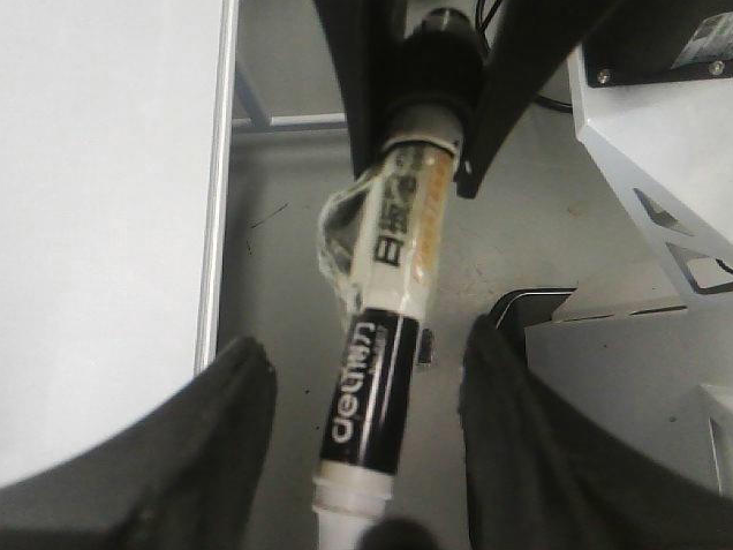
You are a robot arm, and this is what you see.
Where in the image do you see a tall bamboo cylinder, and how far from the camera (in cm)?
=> Not in view.
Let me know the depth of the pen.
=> 10.9 cm.
